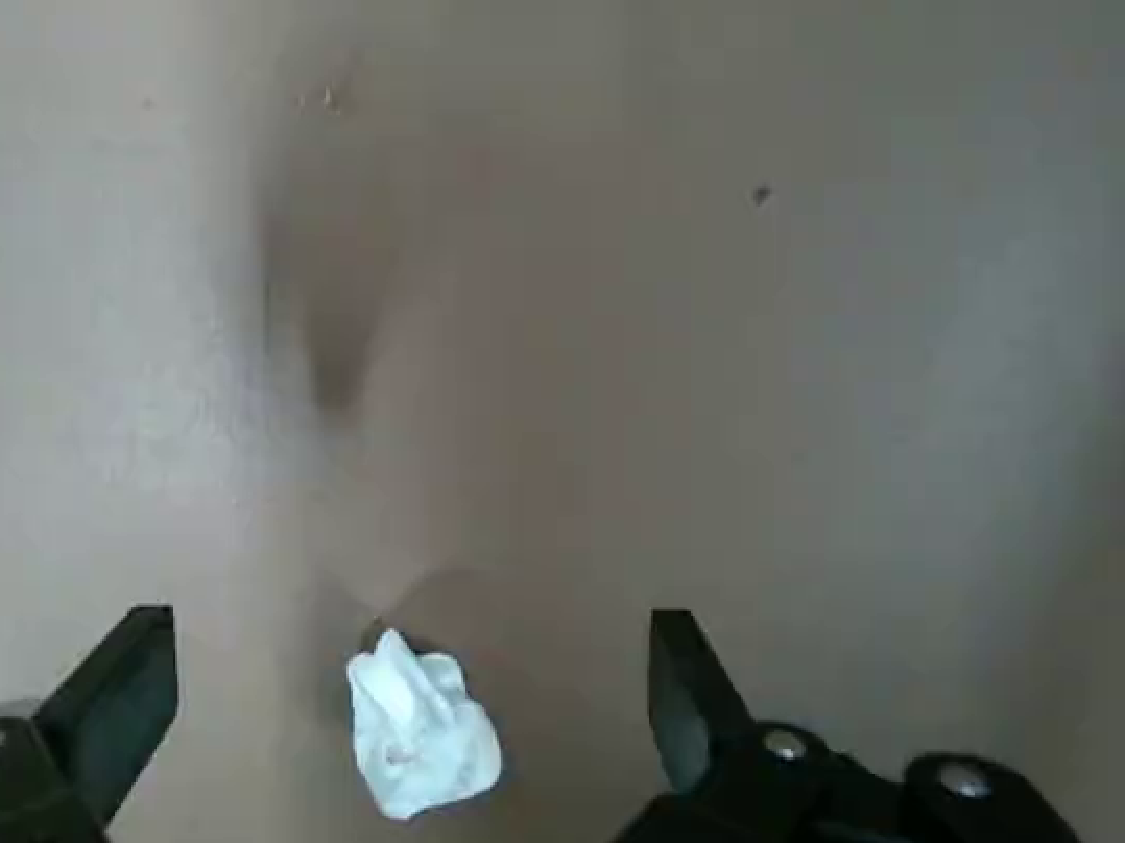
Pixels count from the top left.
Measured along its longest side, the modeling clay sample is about 1.9 inches.
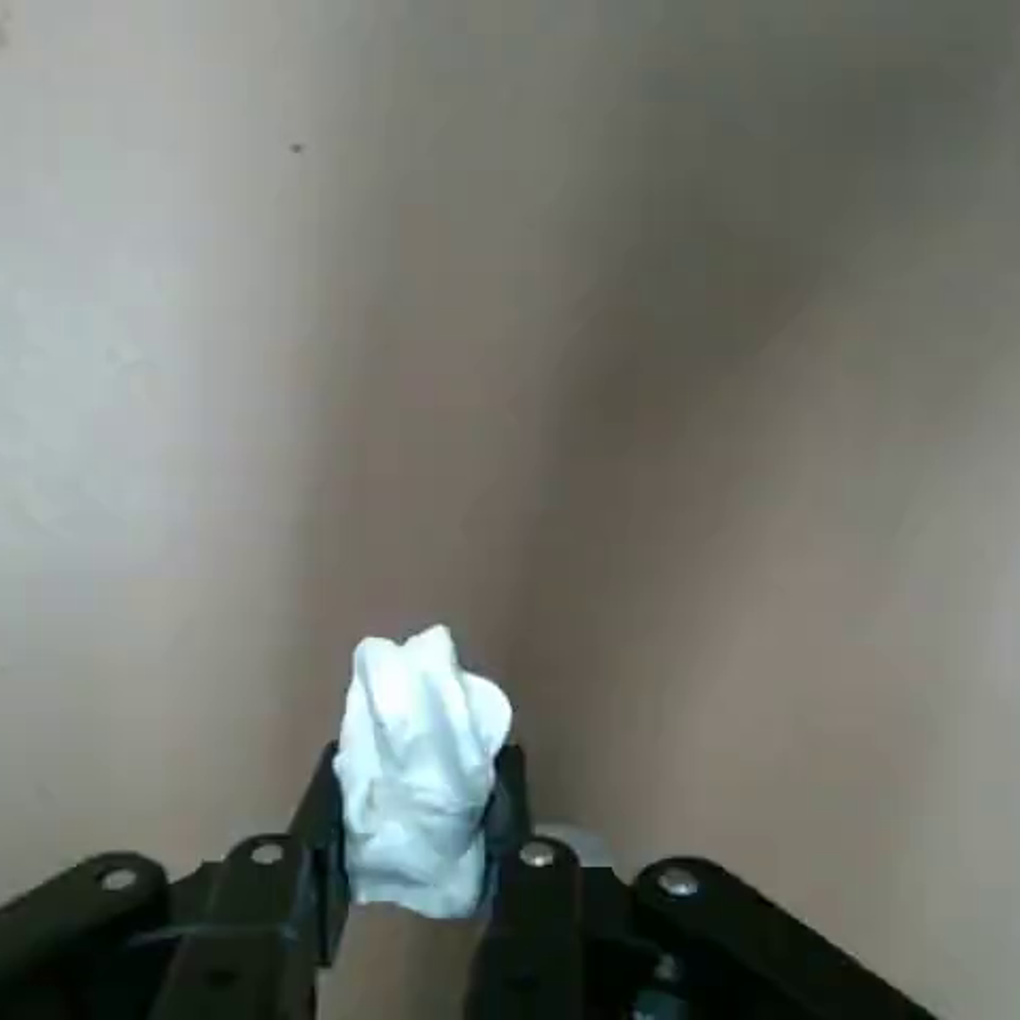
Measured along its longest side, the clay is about 1.9 inches.
